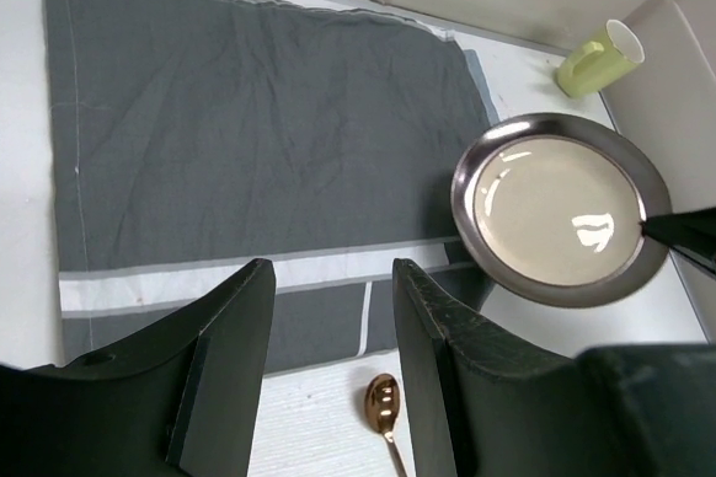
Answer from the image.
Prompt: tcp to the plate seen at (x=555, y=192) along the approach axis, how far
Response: 26.6 centimetres in the pointing direction.

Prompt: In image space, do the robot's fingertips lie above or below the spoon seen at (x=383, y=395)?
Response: In the image, the robot's fingertips are above the spoon seen at (x=383, y=395).

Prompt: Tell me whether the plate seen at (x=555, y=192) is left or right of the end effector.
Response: It's right for the plate seen at (x=555, y=192).

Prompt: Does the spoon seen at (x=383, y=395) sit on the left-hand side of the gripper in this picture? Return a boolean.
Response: false

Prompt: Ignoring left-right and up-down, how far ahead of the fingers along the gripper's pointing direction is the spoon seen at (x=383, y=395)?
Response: 6.1 centimetres or so.

